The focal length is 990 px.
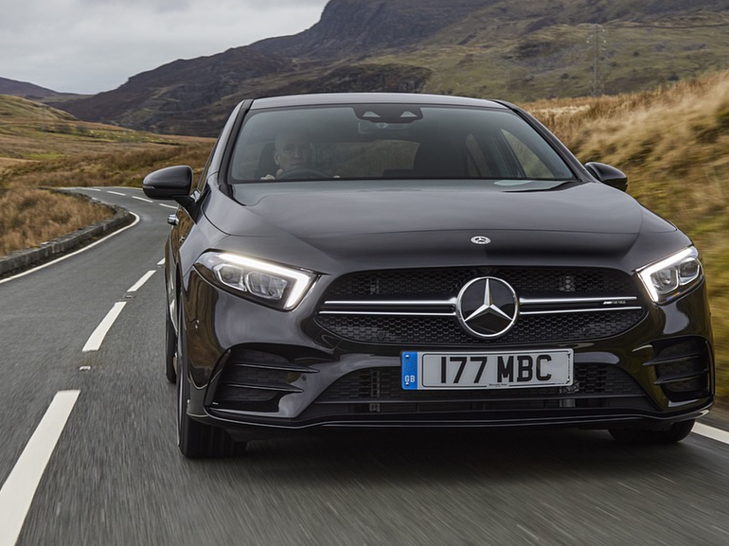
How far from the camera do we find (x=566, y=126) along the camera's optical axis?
19338 millimetres

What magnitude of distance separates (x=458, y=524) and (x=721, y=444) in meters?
1.61

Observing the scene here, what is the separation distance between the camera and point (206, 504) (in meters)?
3.55

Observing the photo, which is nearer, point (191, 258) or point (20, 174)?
point (191, 258)

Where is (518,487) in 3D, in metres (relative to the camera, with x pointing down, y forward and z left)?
(0.79, 3.64, -0.57)

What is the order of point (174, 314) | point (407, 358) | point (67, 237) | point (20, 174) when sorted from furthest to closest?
point (20, 174)
point (67, 237)
point (174, 314)
point (407, 358)

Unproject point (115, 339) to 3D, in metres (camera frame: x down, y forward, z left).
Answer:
(0.53, 7.94, 1.98)

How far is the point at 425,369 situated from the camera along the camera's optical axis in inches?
139

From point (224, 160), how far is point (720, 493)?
113 inches

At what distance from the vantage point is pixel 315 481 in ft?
12.4

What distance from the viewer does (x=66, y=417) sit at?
5.15m

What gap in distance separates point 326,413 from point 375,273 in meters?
0.54

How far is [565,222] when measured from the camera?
3886 millimetres

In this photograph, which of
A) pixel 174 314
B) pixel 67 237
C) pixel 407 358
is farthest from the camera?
pixel 67 237

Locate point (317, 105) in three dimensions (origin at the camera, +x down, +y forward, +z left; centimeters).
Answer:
(-95, 561, 27)

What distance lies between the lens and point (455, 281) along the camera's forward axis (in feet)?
11.7

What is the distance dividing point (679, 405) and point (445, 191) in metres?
1.40

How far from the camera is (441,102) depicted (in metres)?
5.73

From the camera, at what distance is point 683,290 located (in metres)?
3.79

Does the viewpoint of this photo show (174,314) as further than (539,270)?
Yes

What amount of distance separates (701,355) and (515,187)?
4.07 feet

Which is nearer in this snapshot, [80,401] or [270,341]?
[270,341]

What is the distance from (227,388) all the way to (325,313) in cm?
47
